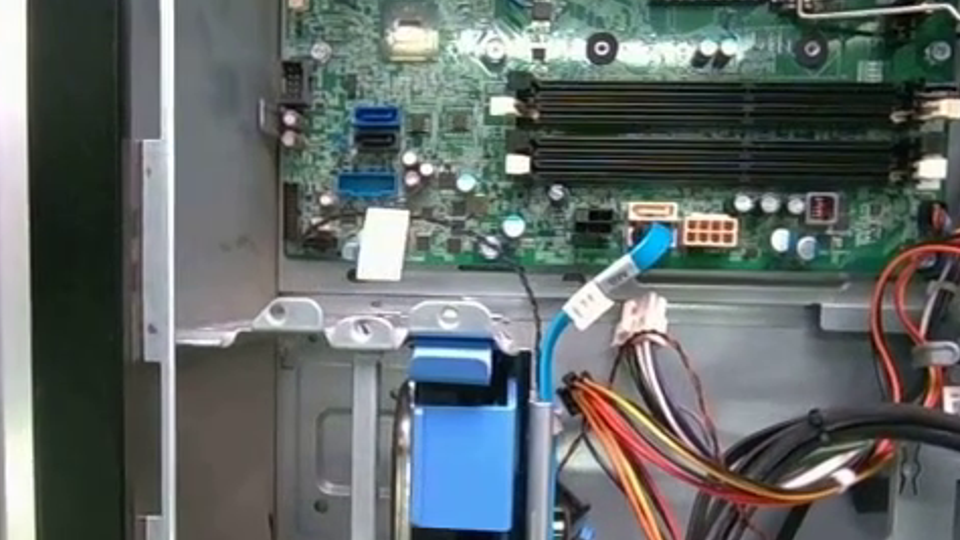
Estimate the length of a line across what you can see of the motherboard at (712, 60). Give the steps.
Actual size ≈ 24.5 cm
Endpoints: (284, 57), (955, 62)
Size in the image = √((955 - 284)² + (62 - 57)²) = 671 px
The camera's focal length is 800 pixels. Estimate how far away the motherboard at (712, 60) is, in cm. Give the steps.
Distance from the camera = focal length · actual size / size in the image = 800 · 24.5 / 671 = 29.2 cm
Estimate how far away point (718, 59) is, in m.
0.292
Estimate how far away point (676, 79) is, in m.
0.295
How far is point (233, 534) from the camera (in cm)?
27.2
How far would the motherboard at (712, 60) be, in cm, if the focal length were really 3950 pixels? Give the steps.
Distance from the camera = focal length · actual size / size in the image = 3950 · 24.5 / 671 = 144.2 cm
